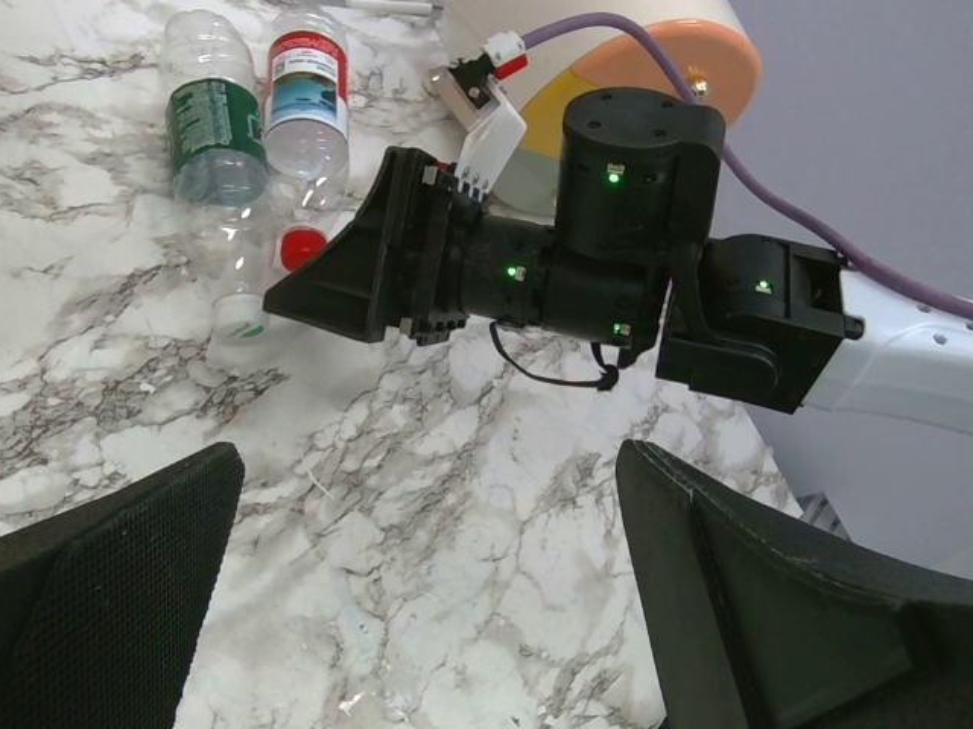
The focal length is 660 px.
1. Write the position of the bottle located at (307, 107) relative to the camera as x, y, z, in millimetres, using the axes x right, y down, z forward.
[-108, -191, 470]
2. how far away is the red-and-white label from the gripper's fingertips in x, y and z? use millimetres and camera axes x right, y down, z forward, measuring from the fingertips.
[-106, -253, 341]
